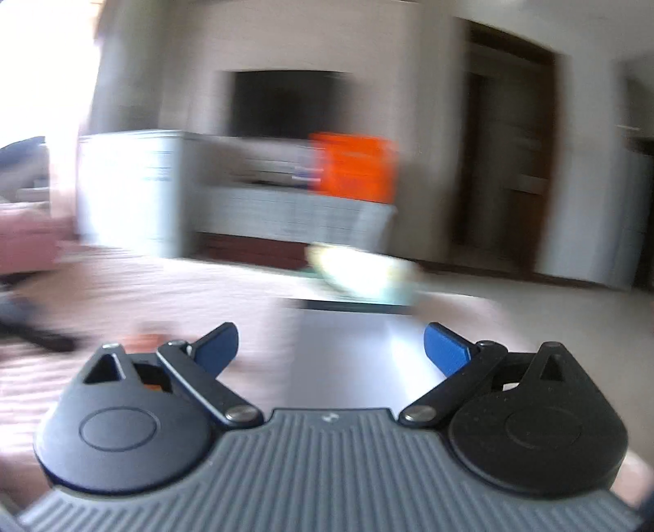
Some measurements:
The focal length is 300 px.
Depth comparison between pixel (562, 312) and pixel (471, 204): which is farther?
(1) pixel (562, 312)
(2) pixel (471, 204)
2
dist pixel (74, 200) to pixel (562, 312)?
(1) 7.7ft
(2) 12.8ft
2
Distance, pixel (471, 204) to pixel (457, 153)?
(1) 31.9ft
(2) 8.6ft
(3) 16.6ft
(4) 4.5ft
4
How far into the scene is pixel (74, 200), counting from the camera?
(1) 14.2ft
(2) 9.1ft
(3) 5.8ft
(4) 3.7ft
3
